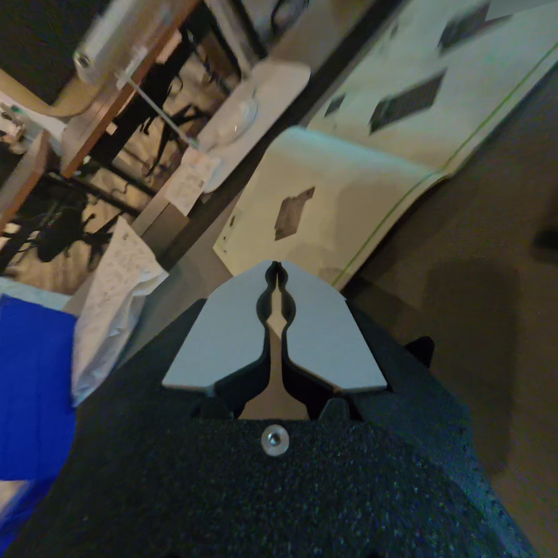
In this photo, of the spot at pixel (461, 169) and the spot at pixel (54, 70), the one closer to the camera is the spot at pixel (461, 169).
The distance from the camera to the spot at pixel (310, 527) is 3.8 centimeters.
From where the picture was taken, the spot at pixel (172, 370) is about 6.7 centimeters away.
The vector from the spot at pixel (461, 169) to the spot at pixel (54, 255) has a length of 235.0 centimeters.
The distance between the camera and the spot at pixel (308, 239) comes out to 21.8 centimeters.
